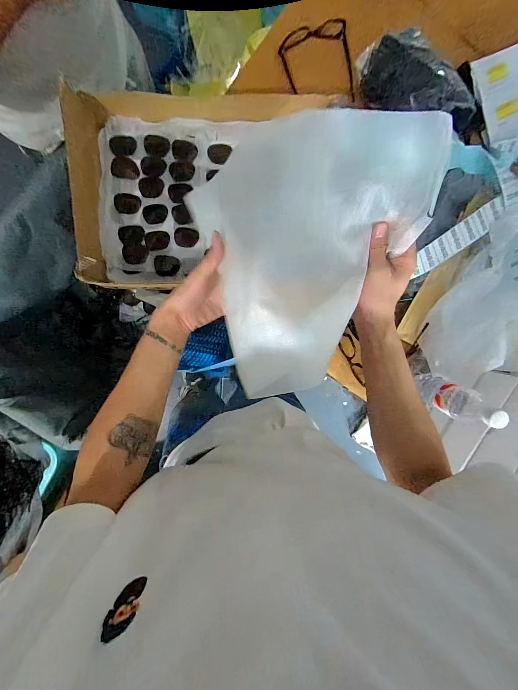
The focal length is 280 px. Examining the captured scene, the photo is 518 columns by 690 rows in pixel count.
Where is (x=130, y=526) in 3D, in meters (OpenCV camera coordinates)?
(-0.123, 0.174, 0.266)

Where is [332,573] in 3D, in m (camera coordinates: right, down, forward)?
(0.051, 0.159, 0.193)

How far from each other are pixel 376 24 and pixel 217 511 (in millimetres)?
885

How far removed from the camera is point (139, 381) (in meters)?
0.348

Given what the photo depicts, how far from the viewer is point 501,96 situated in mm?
572

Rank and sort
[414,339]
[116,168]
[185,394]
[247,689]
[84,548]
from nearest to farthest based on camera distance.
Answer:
[247,689], [84,548], [116,168], [414,339], [185,394]

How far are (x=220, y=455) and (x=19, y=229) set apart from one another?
0.702m

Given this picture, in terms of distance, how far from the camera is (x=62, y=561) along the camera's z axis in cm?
22.4

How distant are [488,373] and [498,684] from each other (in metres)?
0.573

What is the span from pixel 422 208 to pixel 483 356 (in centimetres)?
43.4

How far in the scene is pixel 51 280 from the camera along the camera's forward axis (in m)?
0.770

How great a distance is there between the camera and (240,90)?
1.947 ft

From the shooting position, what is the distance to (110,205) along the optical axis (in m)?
0.529

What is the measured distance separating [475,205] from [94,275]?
0.730 metres

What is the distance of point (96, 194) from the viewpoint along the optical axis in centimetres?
51.0

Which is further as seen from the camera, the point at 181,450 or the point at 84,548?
the point at 181,450

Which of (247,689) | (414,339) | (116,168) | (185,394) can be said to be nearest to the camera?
(247,689)

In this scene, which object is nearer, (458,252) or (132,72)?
(458,252)

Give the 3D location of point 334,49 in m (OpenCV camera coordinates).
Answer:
(0.149, -0.583, 0.546)

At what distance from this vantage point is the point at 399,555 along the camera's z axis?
0.658 feet

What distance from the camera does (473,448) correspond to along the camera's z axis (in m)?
0.530

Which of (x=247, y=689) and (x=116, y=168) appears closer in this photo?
(x=247, y=689)

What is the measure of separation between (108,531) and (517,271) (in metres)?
0.775
